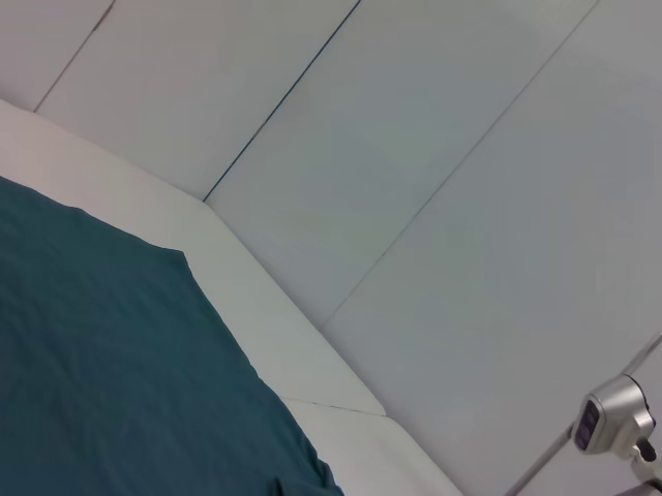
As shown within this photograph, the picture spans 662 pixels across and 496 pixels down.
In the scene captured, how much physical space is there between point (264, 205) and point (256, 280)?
0.607 feet

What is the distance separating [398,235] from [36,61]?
1.900 ft

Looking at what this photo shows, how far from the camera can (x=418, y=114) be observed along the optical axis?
1020 mm

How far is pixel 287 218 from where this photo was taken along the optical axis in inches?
43.89

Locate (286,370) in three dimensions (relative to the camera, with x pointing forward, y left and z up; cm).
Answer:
(76.8, 4.6, -14.4)

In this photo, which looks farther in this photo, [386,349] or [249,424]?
[386,349]

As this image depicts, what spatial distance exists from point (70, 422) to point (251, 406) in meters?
0.225

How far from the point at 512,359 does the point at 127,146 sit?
68.3 centimetres

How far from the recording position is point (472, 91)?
97.8cm

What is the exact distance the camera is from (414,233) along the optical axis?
0.988 metres

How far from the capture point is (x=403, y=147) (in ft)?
3.358

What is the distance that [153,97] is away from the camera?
101.2 cm

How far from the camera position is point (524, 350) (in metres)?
0.866

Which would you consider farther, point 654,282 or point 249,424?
point 654,282

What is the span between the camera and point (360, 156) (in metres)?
1.063

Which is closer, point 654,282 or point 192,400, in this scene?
point 192,400

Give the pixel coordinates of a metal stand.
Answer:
(615,412)

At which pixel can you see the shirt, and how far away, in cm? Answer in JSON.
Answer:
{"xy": [104, 352], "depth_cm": 50.5}

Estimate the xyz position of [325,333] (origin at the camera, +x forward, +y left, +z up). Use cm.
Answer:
(102.7, -0.2, -13.3)
